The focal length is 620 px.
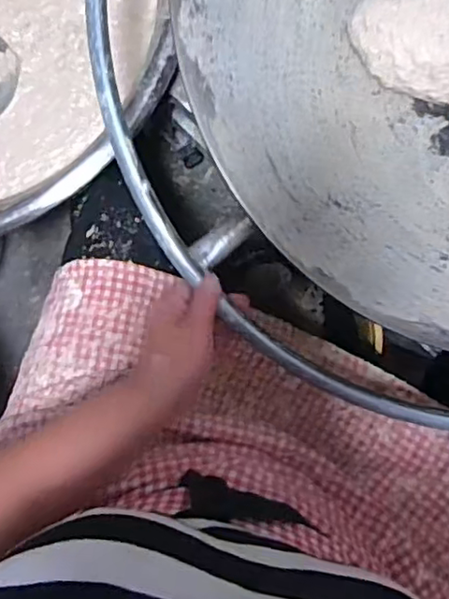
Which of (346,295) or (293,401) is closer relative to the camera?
(346,295)

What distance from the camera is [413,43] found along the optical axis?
449 millimetres

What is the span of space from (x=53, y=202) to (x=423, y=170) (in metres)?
0.365

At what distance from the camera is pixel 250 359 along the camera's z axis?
636 millimetres

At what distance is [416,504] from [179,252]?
318 mm

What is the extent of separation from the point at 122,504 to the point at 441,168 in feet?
1.152

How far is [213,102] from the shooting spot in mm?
471

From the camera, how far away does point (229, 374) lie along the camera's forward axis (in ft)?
2.069

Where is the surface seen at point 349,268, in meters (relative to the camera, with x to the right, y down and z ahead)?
(0.097, -0.024, 0.487)

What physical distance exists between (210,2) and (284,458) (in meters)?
0.386

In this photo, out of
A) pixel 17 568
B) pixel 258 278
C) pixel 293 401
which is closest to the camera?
pixel 17 568

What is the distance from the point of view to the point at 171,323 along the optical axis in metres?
0.480

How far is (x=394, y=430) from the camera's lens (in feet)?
2.021

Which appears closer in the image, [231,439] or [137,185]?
[137,185]

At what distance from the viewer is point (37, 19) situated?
702 mm

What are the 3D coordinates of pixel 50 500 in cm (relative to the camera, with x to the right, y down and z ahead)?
(-11.7, 13.5, 41.2)

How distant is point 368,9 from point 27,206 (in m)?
0.373

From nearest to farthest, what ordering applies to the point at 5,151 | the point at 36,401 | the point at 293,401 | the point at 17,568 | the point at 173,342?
the point at 17,568
the point at 173,342
the point at 36,401
the point at 293,401
the point at 5,151

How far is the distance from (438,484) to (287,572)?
31.7 centimetres

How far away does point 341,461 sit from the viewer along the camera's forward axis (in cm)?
61.3

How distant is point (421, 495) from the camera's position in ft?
1.894

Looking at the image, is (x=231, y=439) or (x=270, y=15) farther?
(x=231, y=439)

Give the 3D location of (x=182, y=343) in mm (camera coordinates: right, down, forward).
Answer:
(-32, 33, 465)
